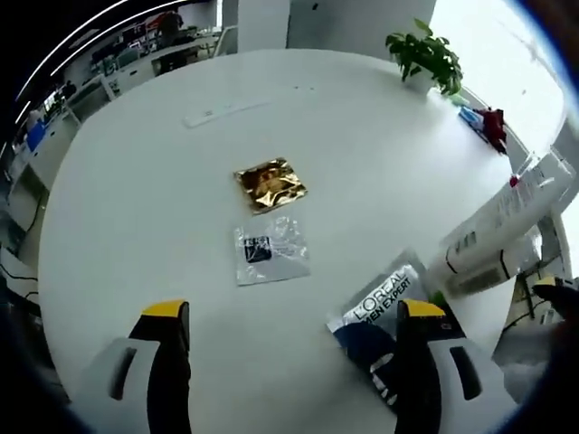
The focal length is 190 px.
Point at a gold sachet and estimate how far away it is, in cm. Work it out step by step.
Pixel: (270, 183)
Opposite edges: (247, 194), (295, 173)
Apparent span = sqrt((295 - 247)**2 + (194 - 173)**2) = 52 px
Real span ~ 5.9 cm
Depth = focal length * real span / apparent span = 190 * 5.9 / 52 = 21.6 cm
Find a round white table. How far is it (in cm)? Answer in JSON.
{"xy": [136, 181], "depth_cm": 19.3}
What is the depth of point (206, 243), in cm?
16.3
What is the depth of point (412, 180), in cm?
23.3
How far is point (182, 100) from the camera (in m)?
0.311
